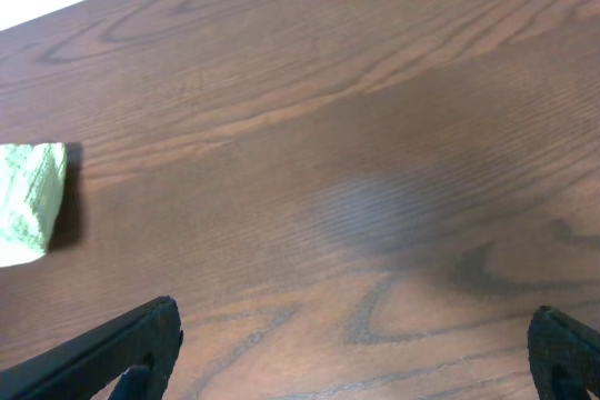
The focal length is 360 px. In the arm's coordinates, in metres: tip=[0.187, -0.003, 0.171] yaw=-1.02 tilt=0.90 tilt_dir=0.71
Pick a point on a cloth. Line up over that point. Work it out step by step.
Cloth: at (33, 165)
Where the gripper would land: (403, 358)
Offset right in the image ≈ -0.346 m
Offset up in the image ≈ 0.169 m
Image right, in the arm's axes = (cos(yaw), sin(yaw)) = (cos(-1.02), sin(-1.02)) = (0.523, -0.852)
Image up, in the arm's axes = (-sin(yaw), cos(yaw)) = (0.852, 0.523)
Move = offset right × image right + offset up × image up = -0.346 × (0.523, -0.852) + 0.169 × (0.852, 0.523) = (-0.037, 0.383) m
Goal = tip + move = (0.187, -0.003) + (-0.037, 0.383) = (0.150, 0.380) m
Length of the move = √((-0.037)² + 0.383²) = 0.385 m
Lined up before moving (within 0.02 m)? 0.385 ≥ 0.02, so no
